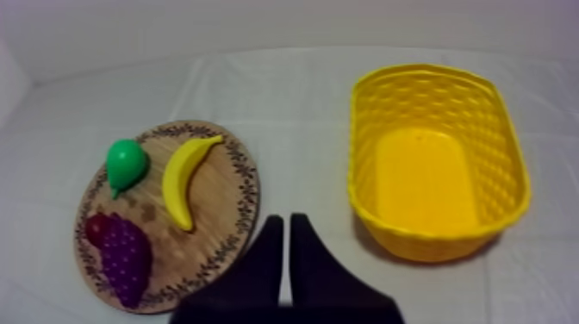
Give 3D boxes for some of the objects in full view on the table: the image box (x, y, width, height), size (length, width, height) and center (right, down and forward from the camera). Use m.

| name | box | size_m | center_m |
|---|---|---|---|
| yellow plastic basket | [348, 65, 183, 197] | [0.221, 0.183, 0.106] | [0.159, 0.002, 0.349] |

